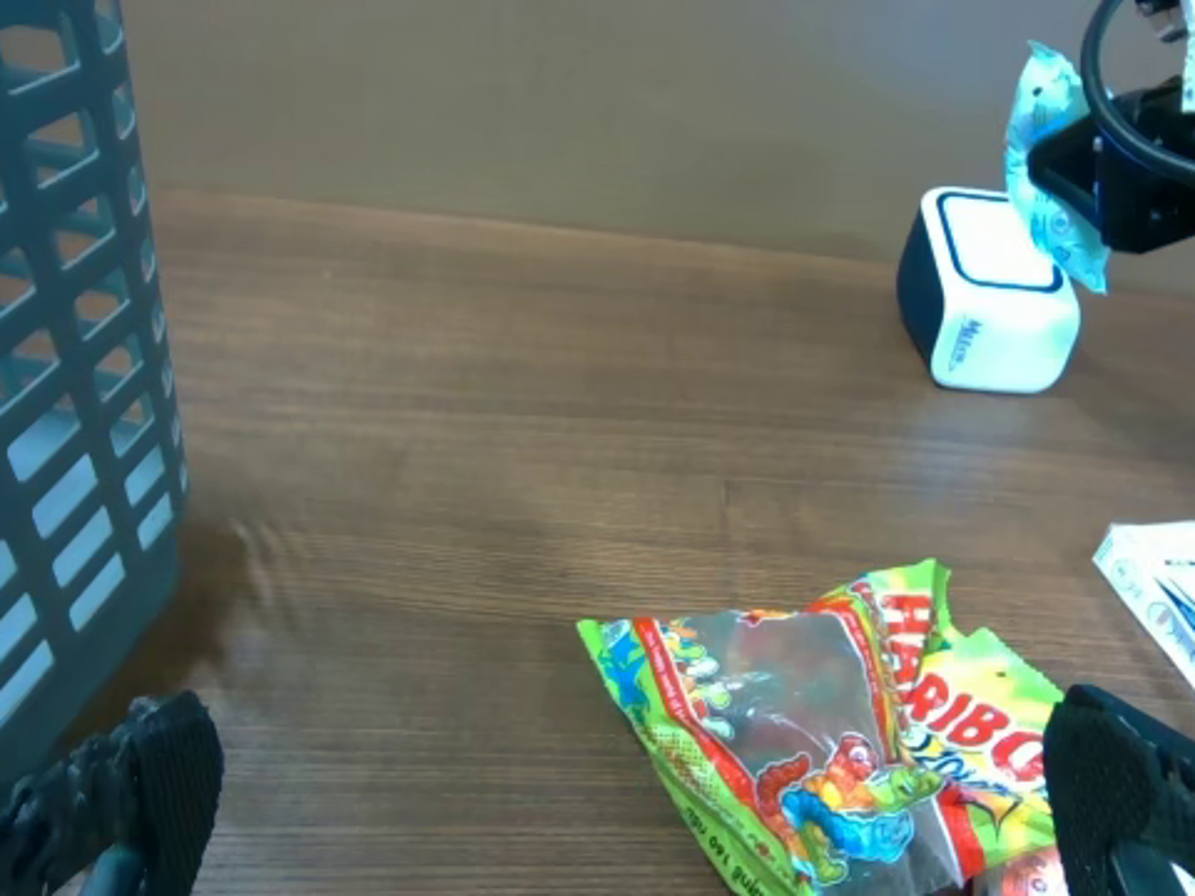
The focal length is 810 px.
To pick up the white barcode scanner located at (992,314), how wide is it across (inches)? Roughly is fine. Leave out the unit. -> 4
